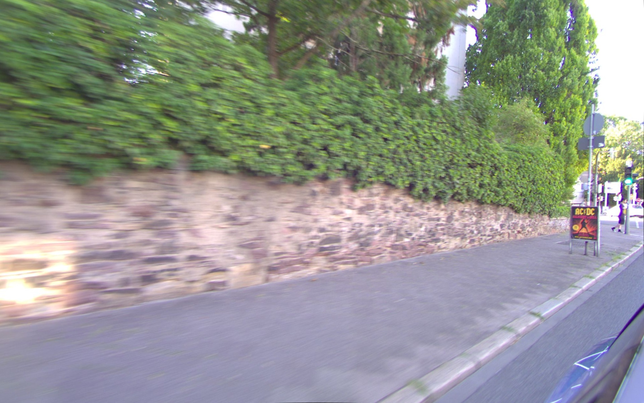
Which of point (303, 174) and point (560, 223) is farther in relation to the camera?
point (560, 223)

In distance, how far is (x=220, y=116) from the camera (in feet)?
14.2

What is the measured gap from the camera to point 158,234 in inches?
158

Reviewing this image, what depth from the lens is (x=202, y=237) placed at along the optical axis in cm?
435

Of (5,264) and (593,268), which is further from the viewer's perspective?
(593,268)

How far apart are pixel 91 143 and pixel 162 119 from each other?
0.73 metres

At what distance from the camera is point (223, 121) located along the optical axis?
439 centimetres

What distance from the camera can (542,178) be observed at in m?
11.4

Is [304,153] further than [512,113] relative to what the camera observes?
No

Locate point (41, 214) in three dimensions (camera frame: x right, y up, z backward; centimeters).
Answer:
(-274, -16, -331)

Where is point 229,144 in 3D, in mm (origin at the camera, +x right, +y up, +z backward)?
(-1207, 693, -4558)

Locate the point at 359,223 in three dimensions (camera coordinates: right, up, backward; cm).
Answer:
(78, -47, -625)

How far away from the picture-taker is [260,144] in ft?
15.2

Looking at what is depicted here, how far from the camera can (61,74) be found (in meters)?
3.06

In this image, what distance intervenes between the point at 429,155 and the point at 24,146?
650 centimetres

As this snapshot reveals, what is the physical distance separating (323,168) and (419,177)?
2.61m

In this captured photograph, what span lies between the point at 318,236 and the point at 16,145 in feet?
12.9

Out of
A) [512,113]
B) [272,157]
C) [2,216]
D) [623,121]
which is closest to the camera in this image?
[2,216]

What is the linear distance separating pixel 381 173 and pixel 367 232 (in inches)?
44.1

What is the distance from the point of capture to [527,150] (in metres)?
10.6

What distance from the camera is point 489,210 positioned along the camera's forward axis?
9.77m

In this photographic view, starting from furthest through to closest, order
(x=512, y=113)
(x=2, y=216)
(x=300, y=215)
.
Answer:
(x=512, y=113) → (x=300, y=215) → (x=2, y=216)

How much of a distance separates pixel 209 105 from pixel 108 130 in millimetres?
1157
